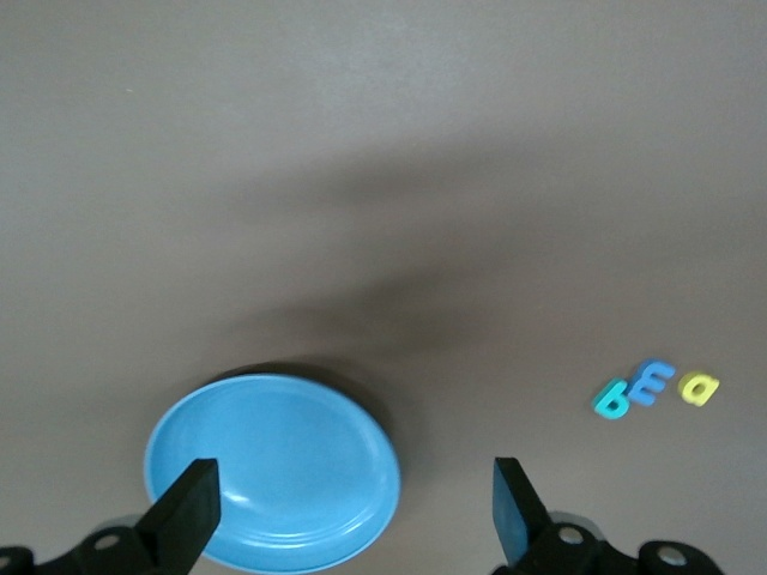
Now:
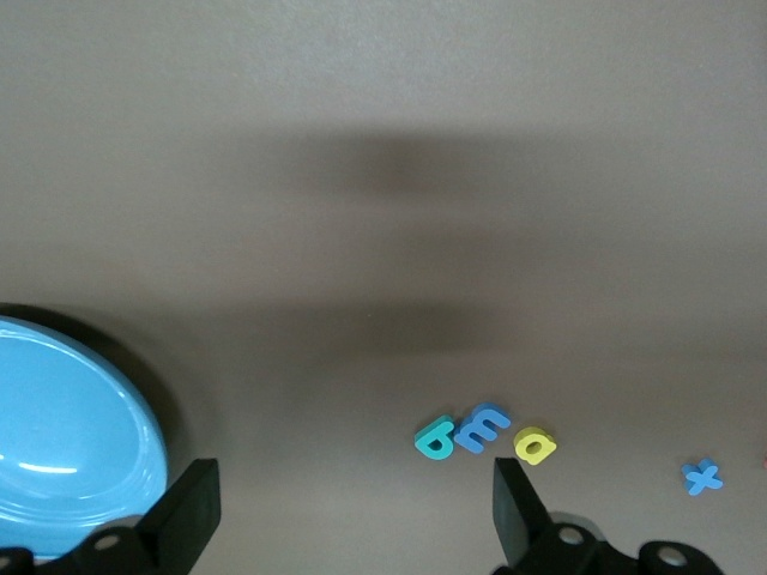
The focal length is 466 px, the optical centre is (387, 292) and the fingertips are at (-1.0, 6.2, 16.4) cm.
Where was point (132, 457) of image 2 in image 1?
[362, 474]
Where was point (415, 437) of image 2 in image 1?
[593, 403]
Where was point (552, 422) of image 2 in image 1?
[711, 362]
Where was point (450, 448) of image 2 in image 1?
[625, 406]
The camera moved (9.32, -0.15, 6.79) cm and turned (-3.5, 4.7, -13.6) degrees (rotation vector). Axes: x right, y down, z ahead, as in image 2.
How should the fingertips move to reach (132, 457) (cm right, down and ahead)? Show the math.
Same point in image 1: (362, 474)
Lens distortion: small
Corrected for the turn = (362, 474) rotated by (3.5, -4.7, 13.6) degrees = (286, 429)
Shift in x = 286 - 132 = 154 px
Pixels from centre = 286 - 387 = -101 px
Depth = (focal length * move right - pixels from centre * move ahead) / shift = (466 * 9.32 - (-101) * 6.79) / 154 = (4343.12 - (-685.79)) / 154 = 5028.91 / 154 = 32.7 cm
Right of the camera ≈ -18.1 cm
Down from the camera ≈ 11.7 cm
Offset = (right, down, depth) - fingertips = (-18.1, 11.7, 32.7) - (-1.0, 6.2, 16.4) = (-17.1, 5.5, 16.3) cm
Would closing now pinch that exact spot? no
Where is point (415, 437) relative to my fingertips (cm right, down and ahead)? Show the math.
Same point in image 1: (593, 403)
Lens distortion: small
Corrected for the turn = (593, 403) rotated by (3.5, -4.7, 13.6) degrees = (520, 409)
Shift in x = 520 - 415 = 105 px
Pixels from centre = 520 - 387 = 133 px
Depth = (focal length * move right - pixels from centre * move ahead) / shift = (466 * 9.32 - 133 * 6.79) / 105 = (4343.12 - 903.07) / 105 = 3440.05 / 105 = 32.8 cm
Right of the camera = (x - centre x) * depth / focal length = (415 - 387) * 32.8 / 466 = 2.0 cm
Down from the camera = (y - centre y) * depth / focal length = (437 - 292) * 32.8 / 466 = 10.2 cm
Offset = (right, down, depth) - fingertips = (2.0, 10.2, 32.8) - (-1.0, 6.2, 16.4) = (3.0, 4.0, 16.4) cm
Would closing now pinch that exact spot? no
